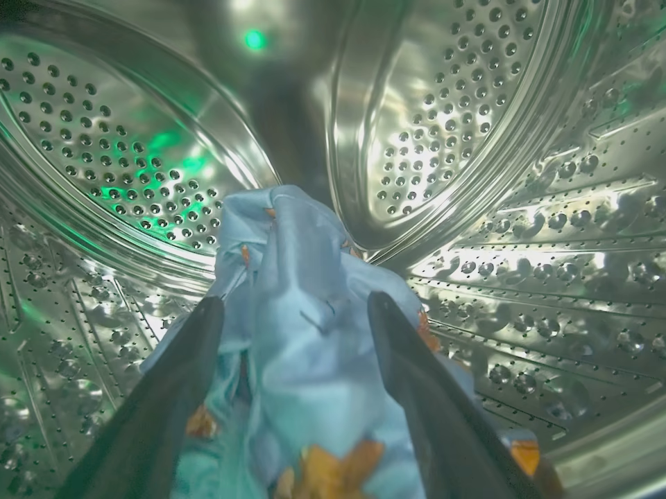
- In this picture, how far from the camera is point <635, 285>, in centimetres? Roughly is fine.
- Roughly 21 centimetres from the viewpoint.
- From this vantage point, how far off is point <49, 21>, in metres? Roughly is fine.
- It's 0.22 metres away.
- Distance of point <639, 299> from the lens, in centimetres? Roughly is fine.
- Its depth is about 21 centimetres.
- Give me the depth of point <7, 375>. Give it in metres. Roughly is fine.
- Roughly 0.19 metres.
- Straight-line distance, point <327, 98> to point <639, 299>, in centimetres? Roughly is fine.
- Somewhere around 25 centimetres.
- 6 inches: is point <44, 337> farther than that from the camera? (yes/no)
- Yes.
